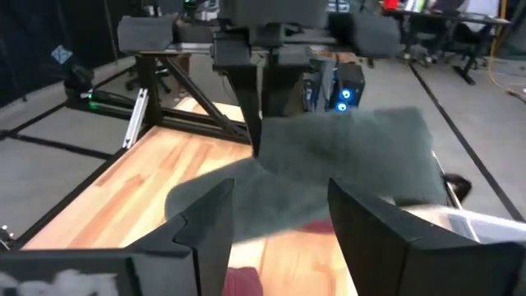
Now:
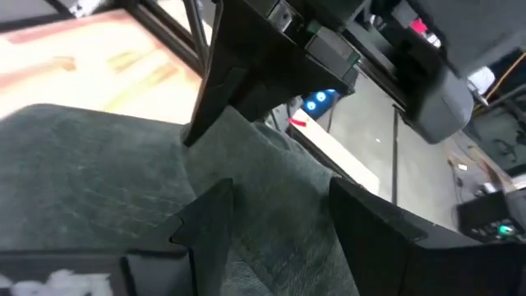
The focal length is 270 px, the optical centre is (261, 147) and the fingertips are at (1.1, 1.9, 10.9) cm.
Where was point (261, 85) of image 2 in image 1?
[271, 94]
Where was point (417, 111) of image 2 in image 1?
[357, 47]
